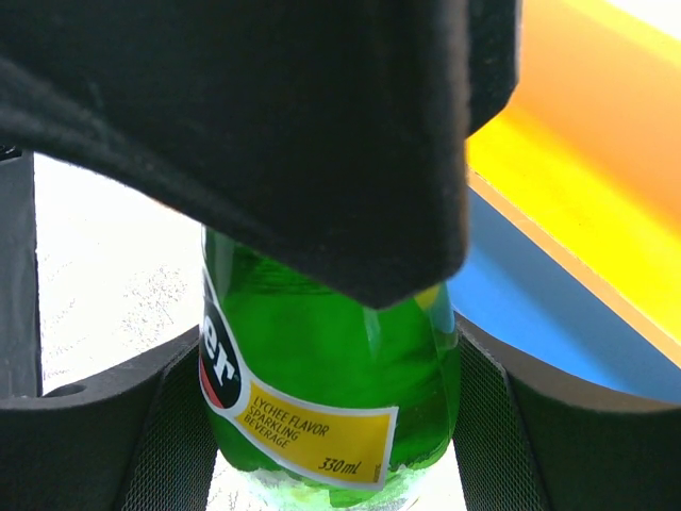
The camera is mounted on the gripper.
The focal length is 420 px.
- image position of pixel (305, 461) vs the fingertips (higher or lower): lower
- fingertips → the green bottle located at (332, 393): 7.4 cm
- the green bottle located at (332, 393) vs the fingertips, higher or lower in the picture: lower
